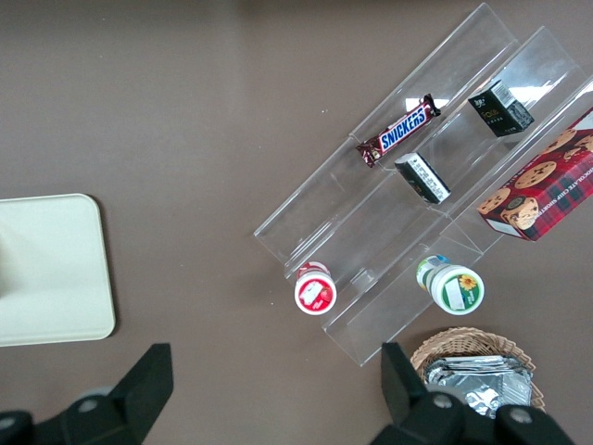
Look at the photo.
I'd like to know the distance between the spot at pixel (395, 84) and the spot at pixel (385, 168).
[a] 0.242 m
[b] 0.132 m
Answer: b
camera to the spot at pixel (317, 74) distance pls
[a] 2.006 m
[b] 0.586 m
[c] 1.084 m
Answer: b
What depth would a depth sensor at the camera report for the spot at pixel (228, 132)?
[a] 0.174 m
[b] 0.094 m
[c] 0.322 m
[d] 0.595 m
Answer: d
